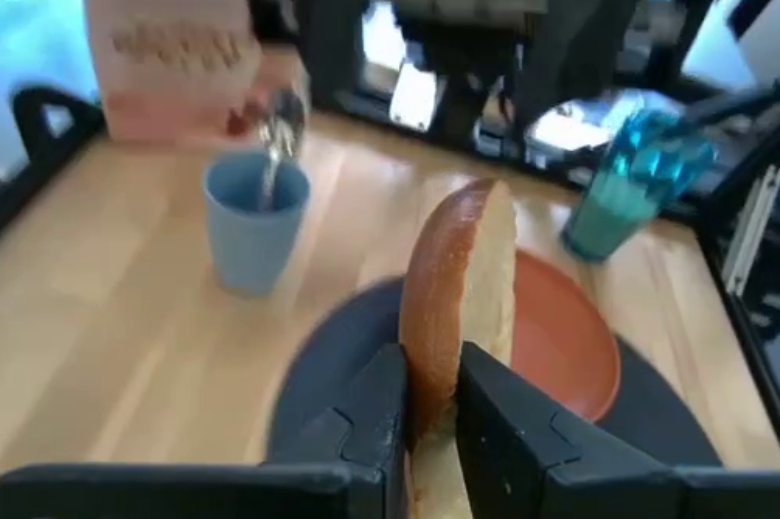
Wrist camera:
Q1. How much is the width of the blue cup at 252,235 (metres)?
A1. 0.067 m

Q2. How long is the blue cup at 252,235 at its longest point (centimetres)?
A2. 11.7 cm

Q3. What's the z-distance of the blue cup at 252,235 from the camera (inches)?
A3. 14.1 in

